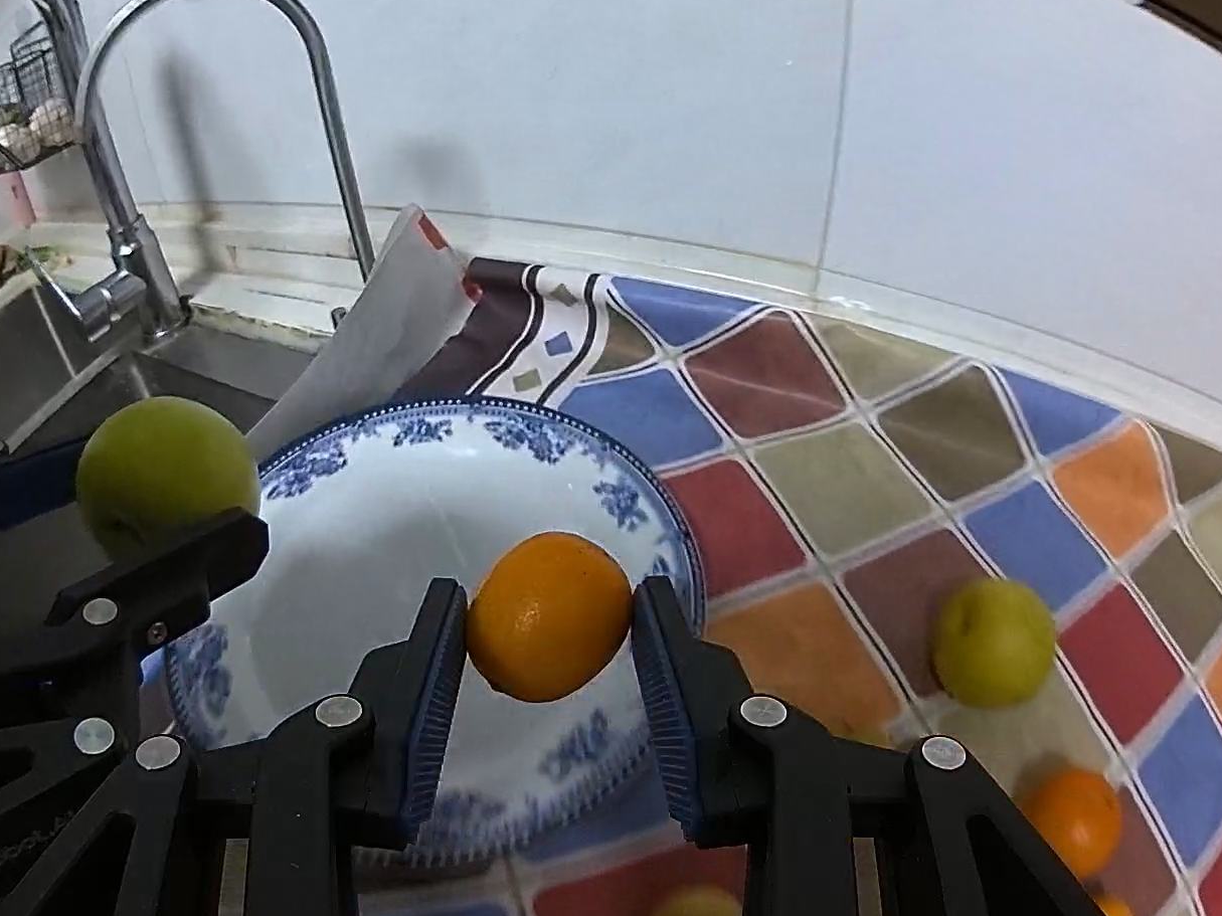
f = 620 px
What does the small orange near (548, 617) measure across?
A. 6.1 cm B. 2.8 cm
B.
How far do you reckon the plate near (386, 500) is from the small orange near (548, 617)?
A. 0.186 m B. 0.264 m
A.
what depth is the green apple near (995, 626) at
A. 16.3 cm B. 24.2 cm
A.
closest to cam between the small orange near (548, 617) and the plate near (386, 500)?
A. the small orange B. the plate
A.
